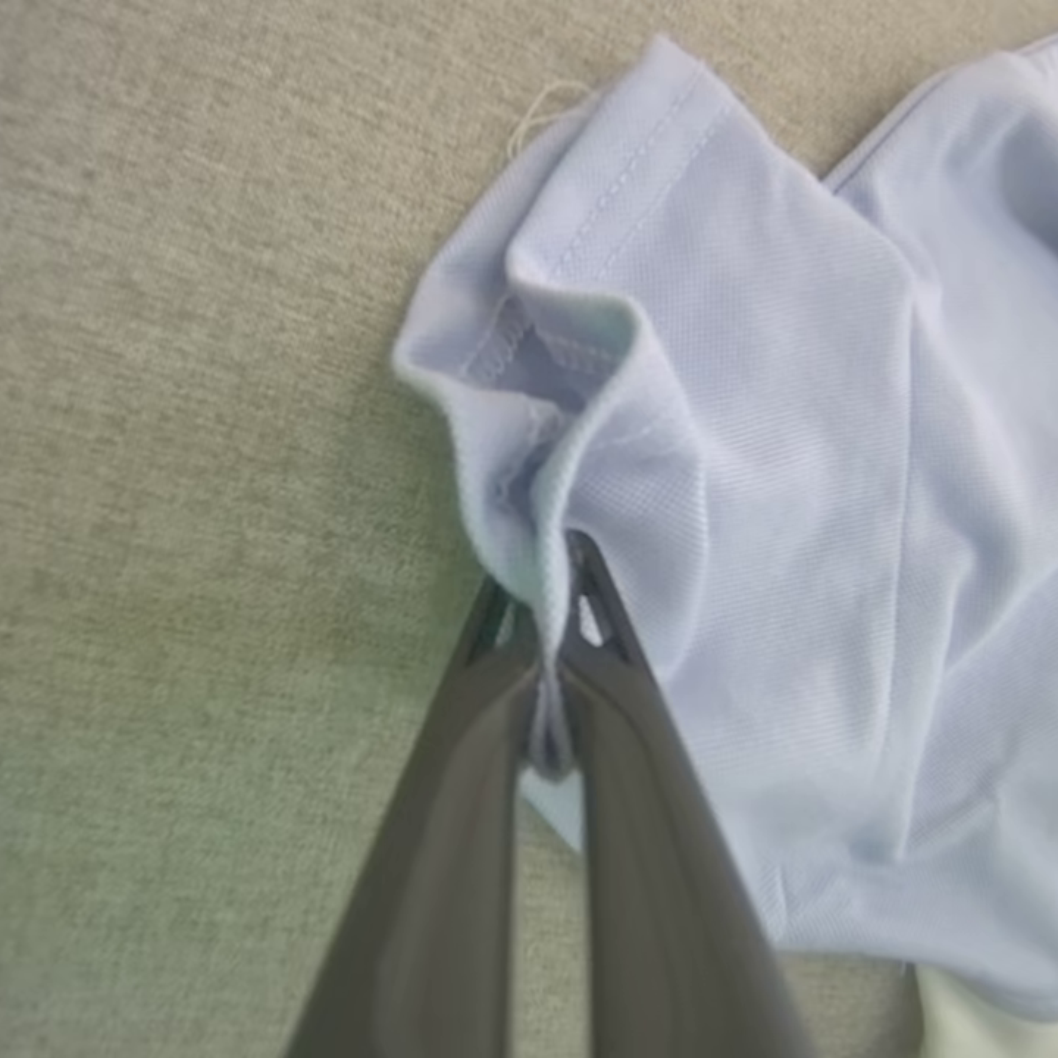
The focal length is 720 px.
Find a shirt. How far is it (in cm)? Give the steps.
Position in the image: (979, 513)
Edges: (923, 85), (935, 966)
Apparent span = √((935 - 923)² + (966 - 85)²) = 881 px
Physical span ≈ 20.0 cm
Depth = focal length × physical span / apparent span = 720 × 20.0 / 881 = 16.3 cm
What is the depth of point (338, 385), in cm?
11.2
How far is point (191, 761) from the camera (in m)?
0.106
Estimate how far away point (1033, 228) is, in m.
0.177
